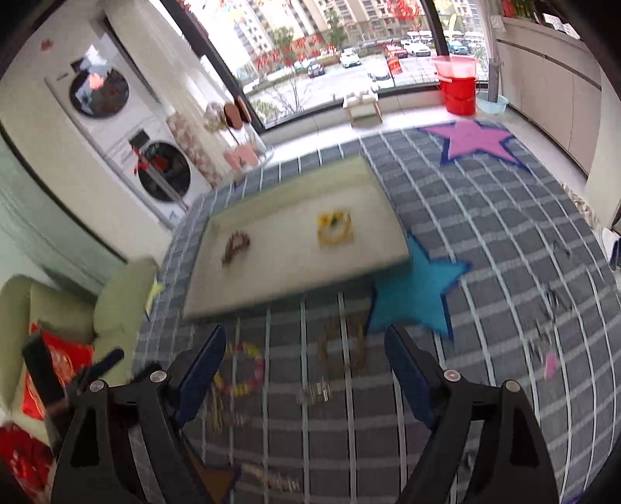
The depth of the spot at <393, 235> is 0.264 metres.
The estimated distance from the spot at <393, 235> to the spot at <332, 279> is 0.099 metres.
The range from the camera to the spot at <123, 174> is 1.073 metres.
